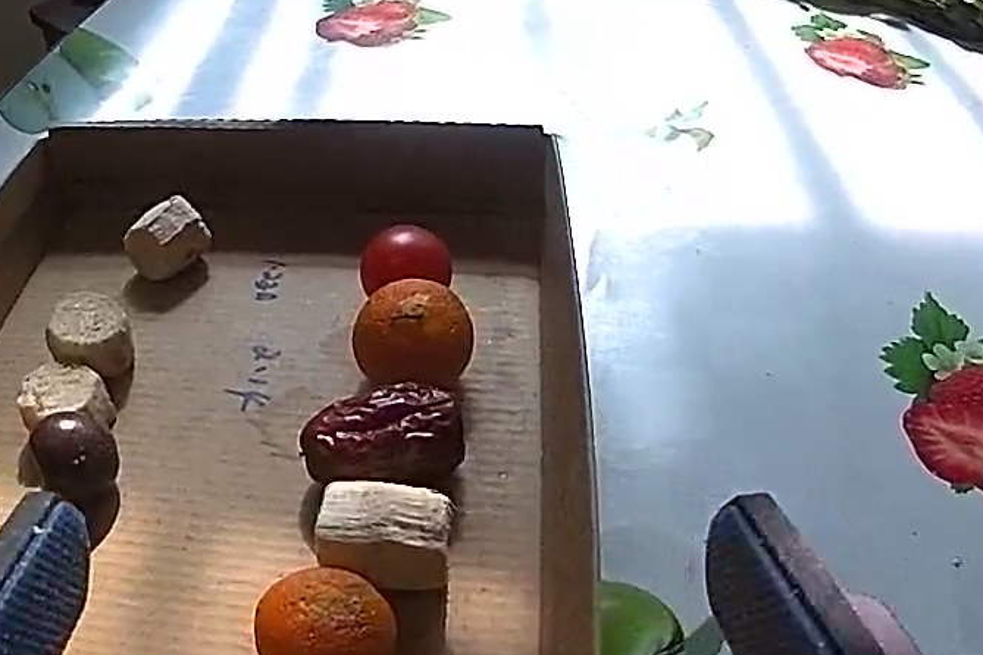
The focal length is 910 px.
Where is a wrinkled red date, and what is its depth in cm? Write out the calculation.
Position in the image: (398, 435)
Edge pixels: (300, 433), (463, 433)
Apparent size = 463 - 300 = 163 px
Actual size ~ 4.3 cm
Depth = focal length * actual size / apparent size = 910 * 4.3 / 163 = 24.0 cm
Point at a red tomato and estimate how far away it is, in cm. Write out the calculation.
Position in the image: (406, 250)
Edge pixels: (360, 261), (449, 251)
Apparent size = sqrt((449 - 360)**2 + (261 - 251)**2) = 90 px
Actual size ~ 2.9 cm
Depth = focal length * actual size / apparent size = 910 * 2.9 / 90 = 29.3 cm
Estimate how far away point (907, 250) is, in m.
0.31
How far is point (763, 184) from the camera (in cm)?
35.1
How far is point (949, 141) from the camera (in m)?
0.37
